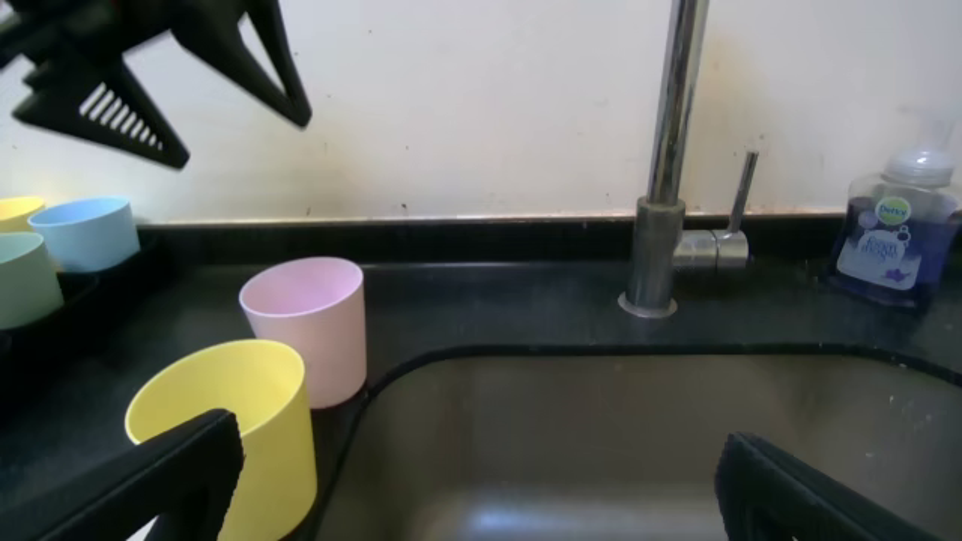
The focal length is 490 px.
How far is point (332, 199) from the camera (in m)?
0.494
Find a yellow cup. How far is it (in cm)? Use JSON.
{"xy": [242, 376], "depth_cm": 26.7}
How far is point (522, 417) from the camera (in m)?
0.360
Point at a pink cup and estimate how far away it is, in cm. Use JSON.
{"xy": [286, 301], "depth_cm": 33.3}
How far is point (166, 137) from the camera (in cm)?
30.1
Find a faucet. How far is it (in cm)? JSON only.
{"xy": [666, 247], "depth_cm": 37.0}
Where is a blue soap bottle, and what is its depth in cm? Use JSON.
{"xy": [893, 245], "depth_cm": 38.7}
